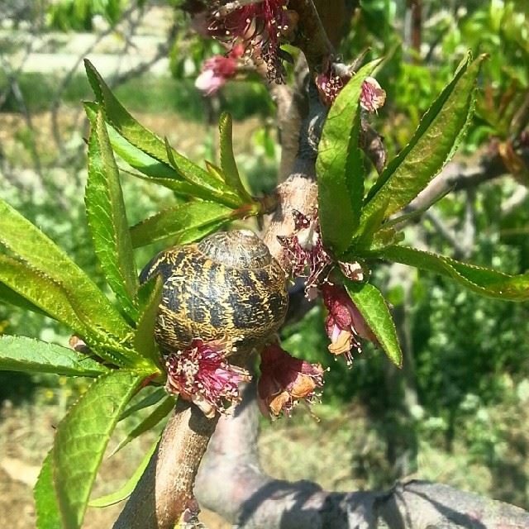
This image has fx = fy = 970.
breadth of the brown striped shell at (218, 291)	26 mm
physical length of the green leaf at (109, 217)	42 mm
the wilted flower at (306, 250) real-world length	19 mm
